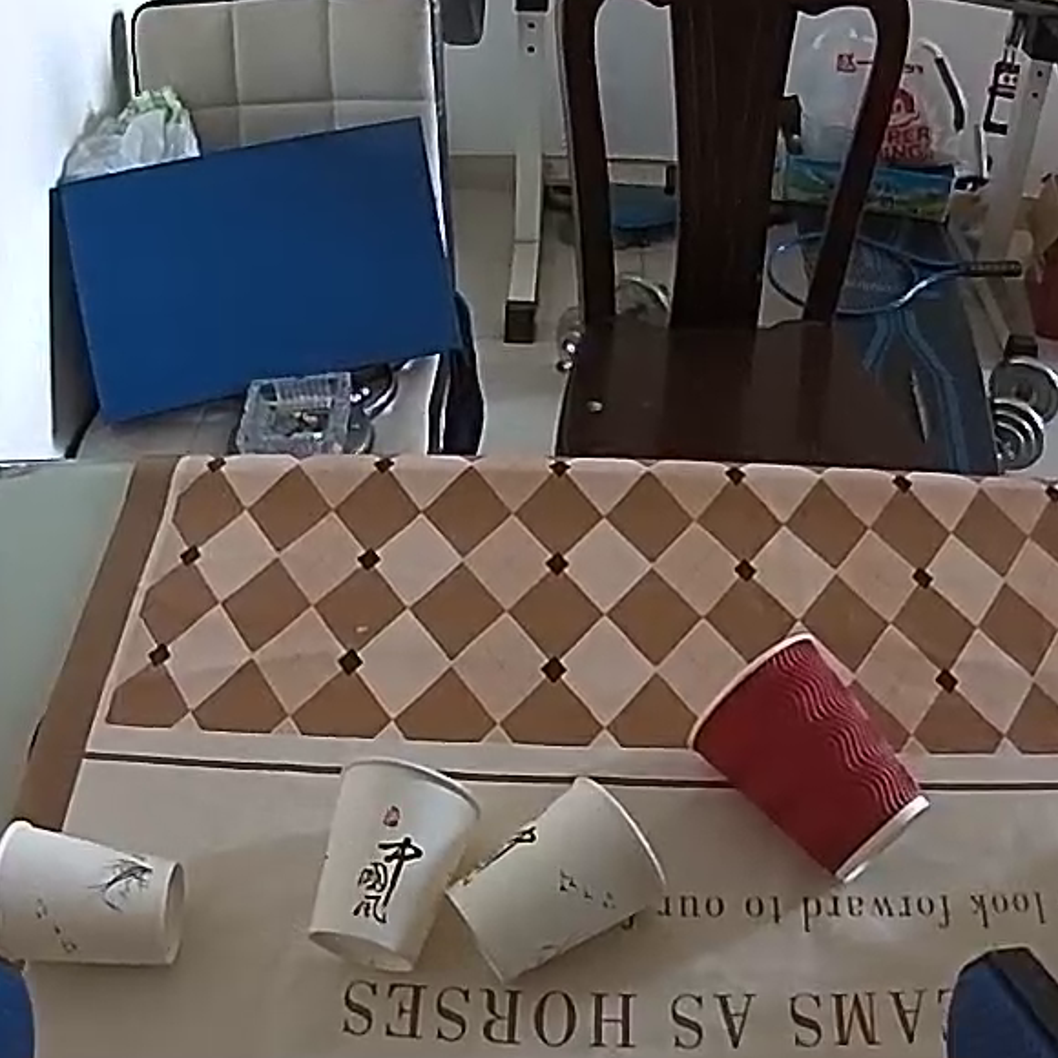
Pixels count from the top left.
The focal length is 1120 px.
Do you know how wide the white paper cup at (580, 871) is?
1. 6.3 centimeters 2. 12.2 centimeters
1. 6.3 centimeters

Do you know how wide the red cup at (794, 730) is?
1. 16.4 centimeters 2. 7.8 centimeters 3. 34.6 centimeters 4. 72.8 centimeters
2. 7.8 centimeters

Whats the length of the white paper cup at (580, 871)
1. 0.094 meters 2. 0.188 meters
1. 0.094 meters

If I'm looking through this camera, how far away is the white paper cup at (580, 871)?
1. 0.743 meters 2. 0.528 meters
2. 0.528 meters

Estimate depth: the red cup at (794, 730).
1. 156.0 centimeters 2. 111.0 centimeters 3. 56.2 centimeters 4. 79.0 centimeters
3. 56.2 centimeters

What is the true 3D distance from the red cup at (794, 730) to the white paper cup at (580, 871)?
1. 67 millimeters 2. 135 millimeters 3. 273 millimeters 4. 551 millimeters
2. 135 millimeters

